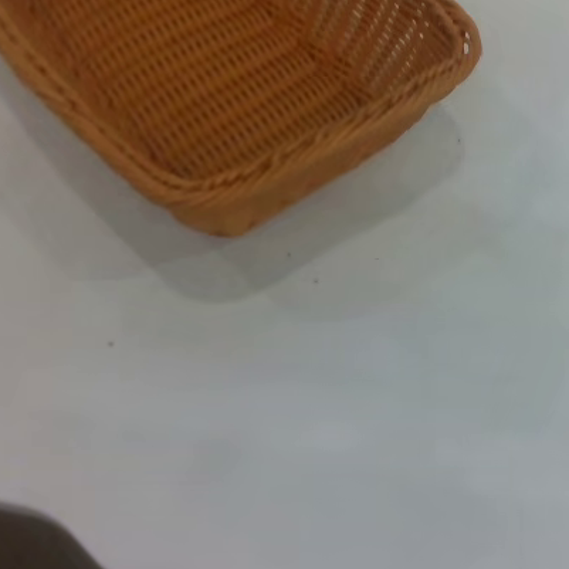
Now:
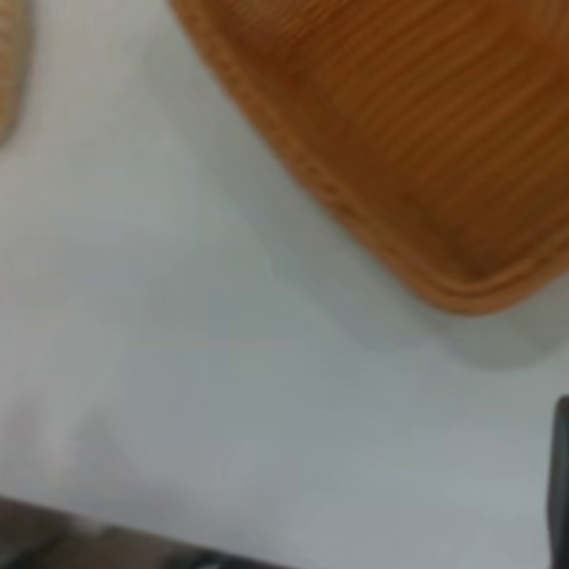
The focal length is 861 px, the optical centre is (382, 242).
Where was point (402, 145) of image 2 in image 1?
[142, 86]
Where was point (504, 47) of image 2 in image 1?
[254, 13]
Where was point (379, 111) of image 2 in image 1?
[122, 52]
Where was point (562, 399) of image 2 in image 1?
[280, 329]
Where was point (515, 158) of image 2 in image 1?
[256, 110]
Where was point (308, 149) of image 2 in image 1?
[38, 49]
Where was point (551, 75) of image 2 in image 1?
[296, 43]
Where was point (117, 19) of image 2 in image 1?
out of view
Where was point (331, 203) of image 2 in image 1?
[56, 98]
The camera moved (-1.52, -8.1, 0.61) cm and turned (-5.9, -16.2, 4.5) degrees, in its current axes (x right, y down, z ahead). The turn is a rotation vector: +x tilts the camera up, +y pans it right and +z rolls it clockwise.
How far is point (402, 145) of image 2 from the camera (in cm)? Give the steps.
Match in image 1: (142, 86)
Lens distortion: small
With the camera's turn undone = (142, 86) rotated by (5.9, 16.2, -4.5) degrees = (374, 10)
Parallax in y = 10 − 145 = -135 px
Pixels from centre = 10 − 242 = -232 px
Depth = (focal length × move down − pixels from centre × move ahead) ÷ parallax = (861 × (-8.1) − (-232) × 0.61) ÷ (-135) = (-6974.1 − (-141.52)) ÷ (-135) = -6832.58 ÷ (-135) = 50.6 cm
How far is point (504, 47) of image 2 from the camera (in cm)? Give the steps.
Match in image 1: (254, 13)
Lens distortion: small
With the camera's turn undone = (254, 13) rotated by (5.9, 16.2, -4.5) degrees = (477, -83)
Parallax in y = -83 − 47 = -130 px
Pixels from centre = -83 − 242 = -325 px
Depth = (focal length × move down − pixels from centre × move ahead) ÷ parallax = (861 × (-8.1) − (-325) × 0.61) ÷ (-130) = (-6974.1 − (-198.25)) ÷ (-130) = -6775.85 ÷ (-130) = 52.1 cm
